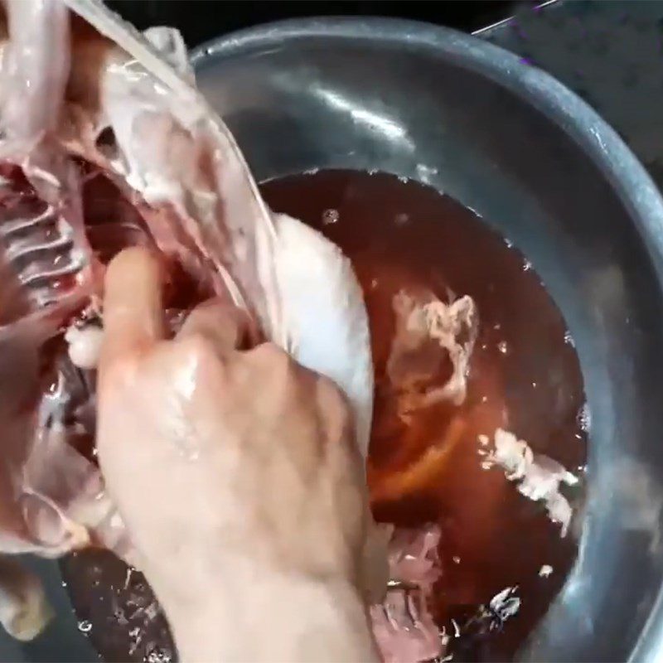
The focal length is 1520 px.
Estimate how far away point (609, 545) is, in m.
0.825
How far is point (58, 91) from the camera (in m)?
0.582
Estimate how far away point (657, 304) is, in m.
0.755
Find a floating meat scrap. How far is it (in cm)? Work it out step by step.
Position in the image: (432, 350)
Edge pixels: (407, 418), (438, 300)
Span in the image = sqrt((438 - 407)^2 + (418 - 300)^2) = 122 px
Physical span: about 7.0 cm
Depth = focal length * physical span / span in the image = 1520 * 7.0 / 122 = 87.2 cm
